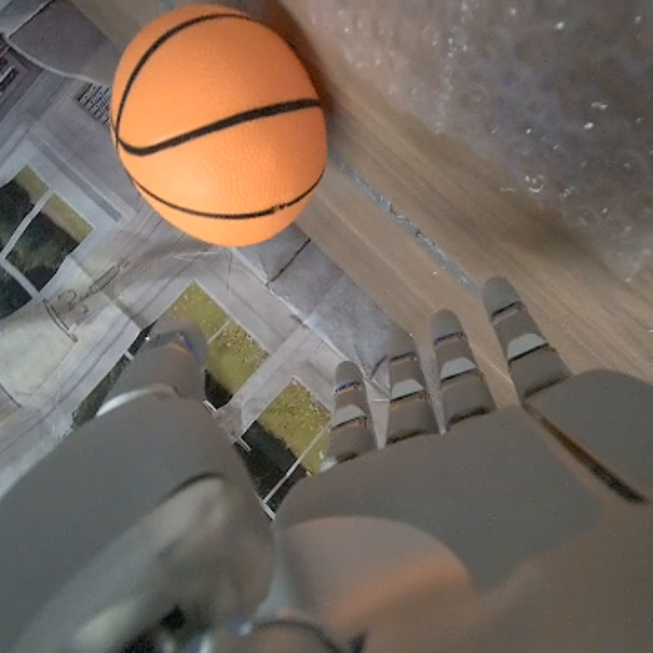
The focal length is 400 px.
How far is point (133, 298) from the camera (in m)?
0.56
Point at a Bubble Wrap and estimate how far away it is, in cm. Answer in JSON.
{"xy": [646, 106], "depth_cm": 11.0}
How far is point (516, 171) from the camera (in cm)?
16.6
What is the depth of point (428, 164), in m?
0.21
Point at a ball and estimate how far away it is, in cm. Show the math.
Position in the image: (214, 109)
Opposite edges: (145, 197), (291, 51)
Size in pixels = √((291 - 145)² + (197 - 51)²) = 206 px
Actual size ≈ 10.0 cm
Distance from the camera = focal length · actual size / size in pixels = 400 · 10.0 / 206 = 19.4 cm
